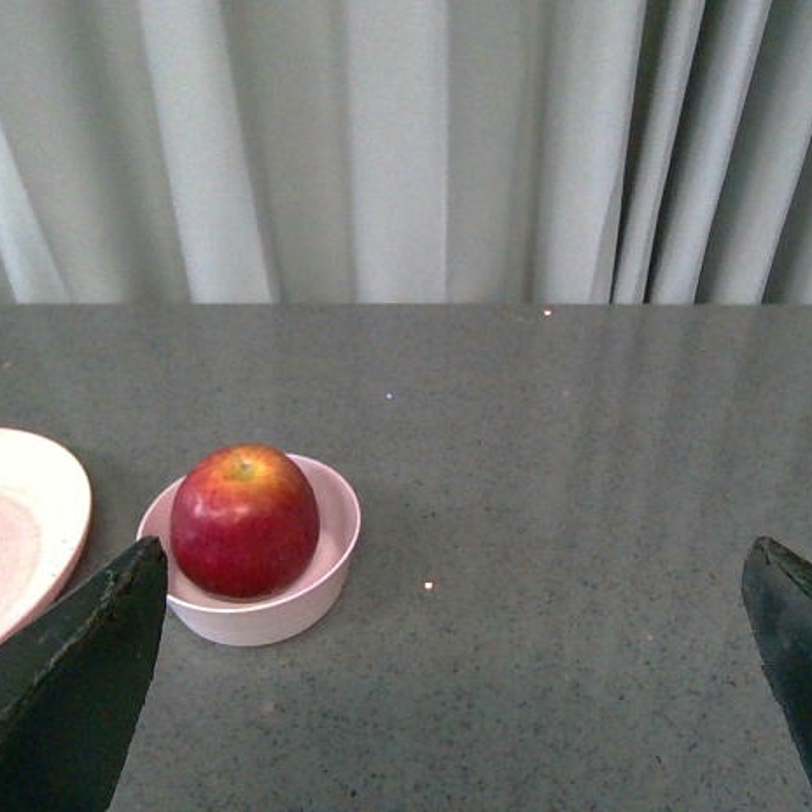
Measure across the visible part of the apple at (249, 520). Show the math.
Physical span ~ 7.7 cm
Opposite edges: (170, 520), (319, 520)
Apparent span = 319 - 170 = 149 px
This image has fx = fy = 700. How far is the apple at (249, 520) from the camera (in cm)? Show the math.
Distance from the camera = focal length * physical span / apparent span = 700 * 7.7 / 149 = 36.2 cm
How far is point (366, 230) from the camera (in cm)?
67.5
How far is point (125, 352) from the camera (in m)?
0.636
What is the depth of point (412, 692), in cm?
34.3
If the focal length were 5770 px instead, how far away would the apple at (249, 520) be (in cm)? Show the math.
Distance from the camera = focal length * physical span / apparent span = 5770 * 7.7 / 149 = 298.2 cm
